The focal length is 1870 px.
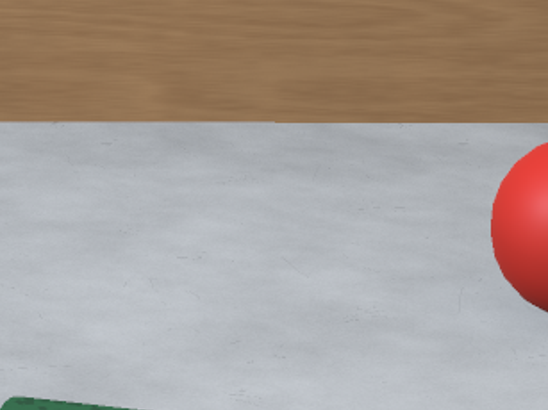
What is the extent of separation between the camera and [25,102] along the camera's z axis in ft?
2.977

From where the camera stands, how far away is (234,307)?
584 millimetres

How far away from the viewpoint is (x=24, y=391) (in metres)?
0.503

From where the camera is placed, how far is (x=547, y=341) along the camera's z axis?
1.889 ft

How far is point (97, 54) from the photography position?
91.1cm

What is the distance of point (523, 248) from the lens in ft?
1.891
